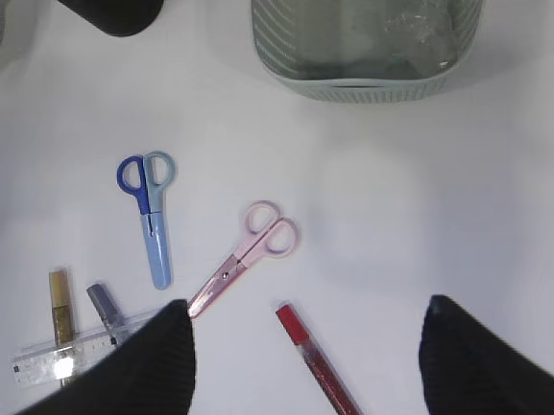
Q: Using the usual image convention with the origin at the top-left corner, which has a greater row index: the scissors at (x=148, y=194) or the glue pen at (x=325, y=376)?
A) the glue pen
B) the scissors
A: A
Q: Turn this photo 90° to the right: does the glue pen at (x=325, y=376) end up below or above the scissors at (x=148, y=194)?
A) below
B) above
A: A
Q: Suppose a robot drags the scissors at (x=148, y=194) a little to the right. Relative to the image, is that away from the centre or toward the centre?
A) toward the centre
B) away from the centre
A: A
